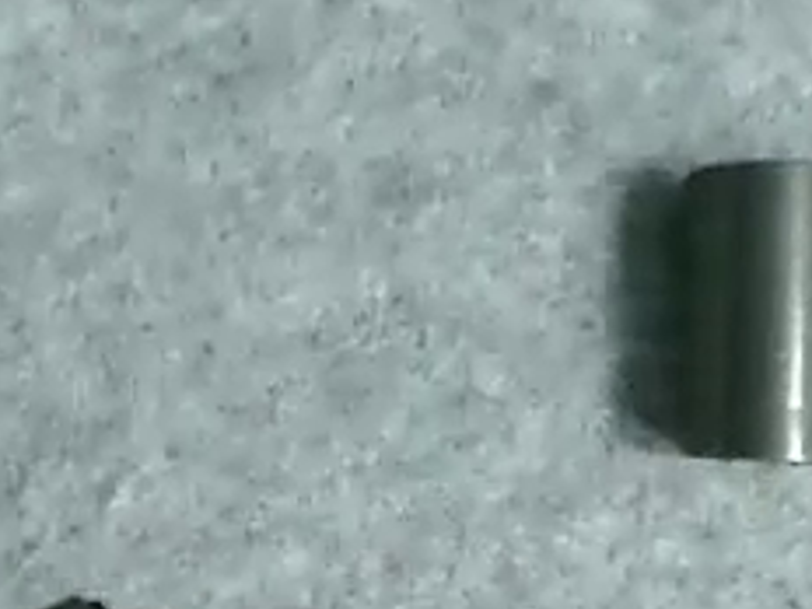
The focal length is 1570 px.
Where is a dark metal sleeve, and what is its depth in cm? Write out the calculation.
Location: (764, 222)
Edge pixels: (764, 162), (764, 460)
Size in the image = 460 - 162 = 298 px
Physical size ≈ 3.3 cm
Depth = focal length × physical size / size in the image = 1570 × 3.3 / 298 = 17.4 cm
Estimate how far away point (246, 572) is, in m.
0.19
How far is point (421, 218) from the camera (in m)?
0.19
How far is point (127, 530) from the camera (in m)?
0.19
